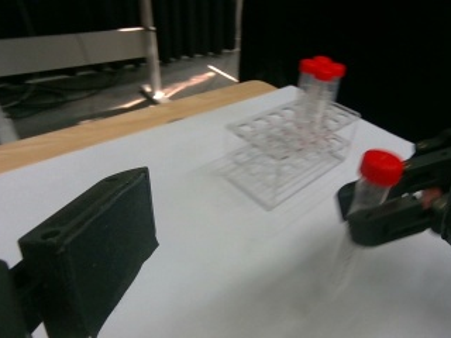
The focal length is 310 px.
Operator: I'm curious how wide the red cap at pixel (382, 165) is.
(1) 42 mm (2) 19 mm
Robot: (2) 19 mm
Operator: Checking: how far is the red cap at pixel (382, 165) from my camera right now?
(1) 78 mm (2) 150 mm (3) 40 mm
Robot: (2) 150 mm
